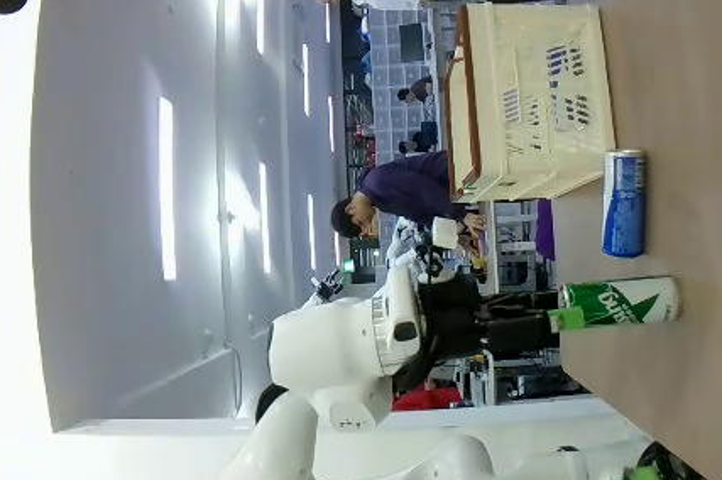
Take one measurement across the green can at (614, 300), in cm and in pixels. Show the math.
Real span ≈ 4.6 cm
Opposite edges: (613, 281), (616, 323)
Span in pixels = √((616 − 613)² + (323 − 281)²) = 42 px
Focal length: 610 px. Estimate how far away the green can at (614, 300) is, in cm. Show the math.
Distance = focal length × real span ÷ span in pixels = 610 × 4.6 ÷ 42 = 66.8 cm
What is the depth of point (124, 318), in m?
2.620
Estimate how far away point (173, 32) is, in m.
3.206
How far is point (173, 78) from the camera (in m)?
3.268
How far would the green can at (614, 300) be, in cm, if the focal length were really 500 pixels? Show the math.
Distance = focal length × real span ÷ span in pixels = 500 × 4.6 ÷ 42 = 54.8 cm
